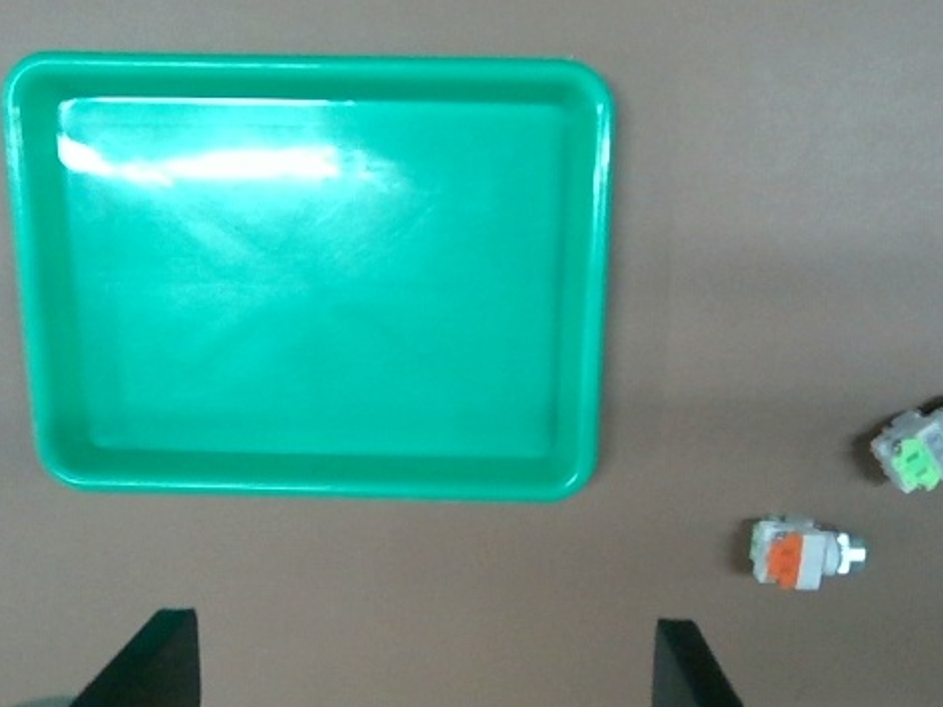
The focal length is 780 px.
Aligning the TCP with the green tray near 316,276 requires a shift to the left.
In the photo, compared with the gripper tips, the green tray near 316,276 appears higher.
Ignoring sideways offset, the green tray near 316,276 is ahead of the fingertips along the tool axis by 30.8 cm.
